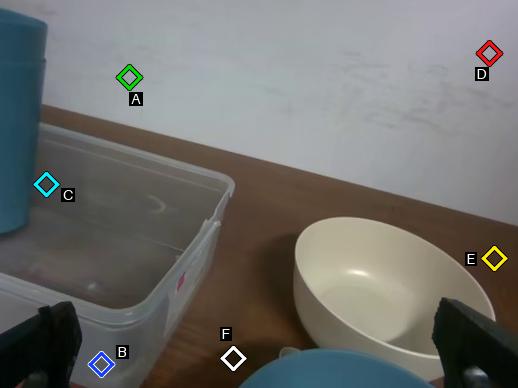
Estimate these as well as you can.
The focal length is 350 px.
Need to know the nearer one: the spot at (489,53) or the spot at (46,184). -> spot at (46,184)
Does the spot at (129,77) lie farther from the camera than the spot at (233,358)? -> yes
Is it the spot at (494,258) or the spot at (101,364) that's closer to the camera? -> spot at (101,364)
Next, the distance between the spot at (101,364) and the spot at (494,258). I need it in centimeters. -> 51.4
